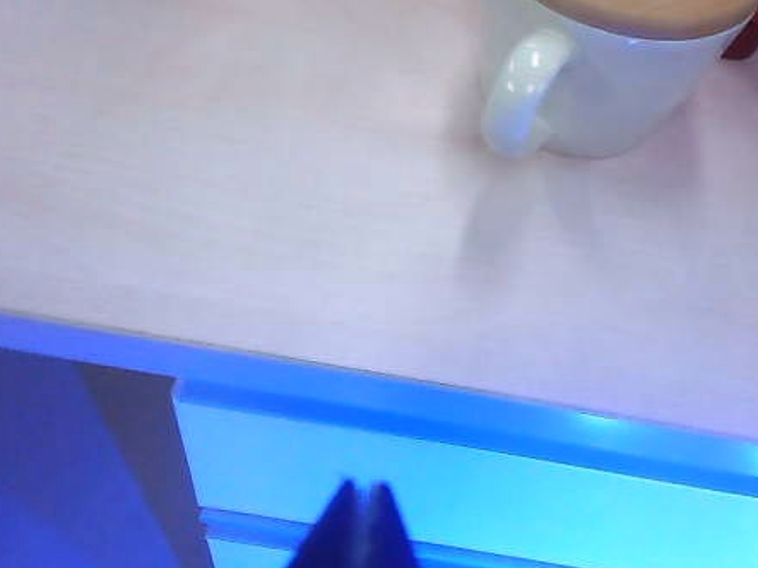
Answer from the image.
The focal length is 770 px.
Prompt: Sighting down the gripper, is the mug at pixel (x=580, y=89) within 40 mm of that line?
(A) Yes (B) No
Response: (B)

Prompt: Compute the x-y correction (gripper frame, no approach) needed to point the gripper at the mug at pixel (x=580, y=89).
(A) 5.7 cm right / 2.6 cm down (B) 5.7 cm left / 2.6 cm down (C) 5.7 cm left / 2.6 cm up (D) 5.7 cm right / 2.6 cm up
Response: (A)

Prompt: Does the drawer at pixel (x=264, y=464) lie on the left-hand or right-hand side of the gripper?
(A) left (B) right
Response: (A)

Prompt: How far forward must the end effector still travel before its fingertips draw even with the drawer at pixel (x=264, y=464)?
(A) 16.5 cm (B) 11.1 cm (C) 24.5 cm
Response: (A)

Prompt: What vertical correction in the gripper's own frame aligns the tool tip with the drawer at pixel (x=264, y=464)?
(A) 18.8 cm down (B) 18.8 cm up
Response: (A)

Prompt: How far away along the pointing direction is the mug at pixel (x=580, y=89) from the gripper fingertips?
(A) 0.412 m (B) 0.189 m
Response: (B)

